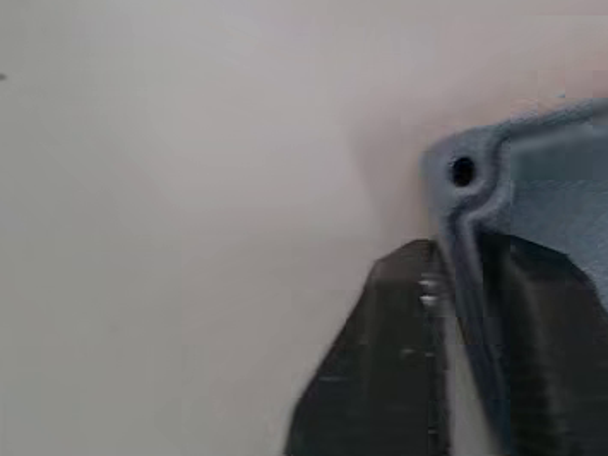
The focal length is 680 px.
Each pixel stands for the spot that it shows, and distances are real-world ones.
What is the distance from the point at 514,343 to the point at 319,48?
52 mm

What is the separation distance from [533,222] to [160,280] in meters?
0.056

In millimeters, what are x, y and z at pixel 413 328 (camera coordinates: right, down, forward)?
(12, 11, 72)

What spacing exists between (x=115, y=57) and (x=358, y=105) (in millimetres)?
37

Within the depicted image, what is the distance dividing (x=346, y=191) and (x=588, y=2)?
4.6 centimetres

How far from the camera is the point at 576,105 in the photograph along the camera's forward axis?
91 millimetres

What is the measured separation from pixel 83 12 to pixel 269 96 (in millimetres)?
30

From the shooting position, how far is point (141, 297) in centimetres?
10.6

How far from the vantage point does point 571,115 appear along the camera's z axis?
0.090m

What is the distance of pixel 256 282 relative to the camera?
104 mm

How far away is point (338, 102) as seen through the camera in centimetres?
10.1

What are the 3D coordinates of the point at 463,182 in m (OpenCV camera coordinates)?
(0.022, -0.006, 0.092)

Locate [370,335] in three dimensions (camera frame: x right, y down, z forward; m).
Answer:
(0.007, 0.011, 0.072)

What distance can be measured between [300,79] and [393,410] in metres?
0.056

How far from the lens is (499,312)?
84 mm

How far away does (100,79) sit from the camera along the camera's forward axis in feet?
0.344

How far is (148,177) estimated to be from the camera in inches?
4.14

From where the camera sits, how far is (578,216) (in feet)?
0.311
